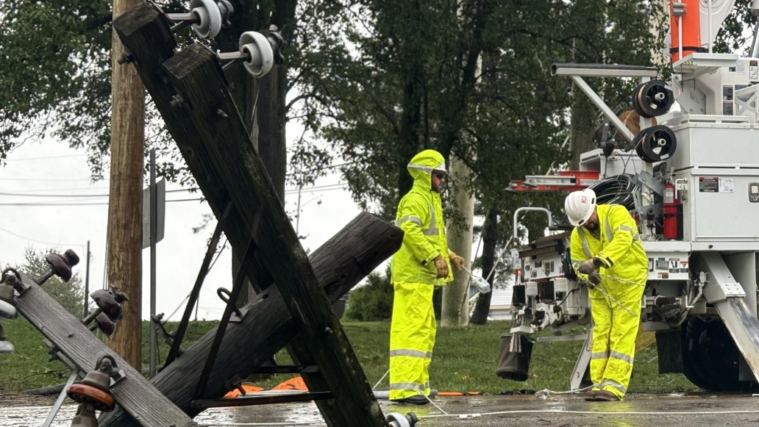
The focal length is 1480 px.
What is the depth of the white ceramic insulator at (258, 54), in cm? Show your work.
Opposite edges: (256, 30), (256, 77)
Physical span ≈ 13.4 cm
Span in pixels = 77 - 30 = 47 px
Distance = focal length * physical span / span in pixels = 1480 * 13.4 / 47 = 422.0 cm
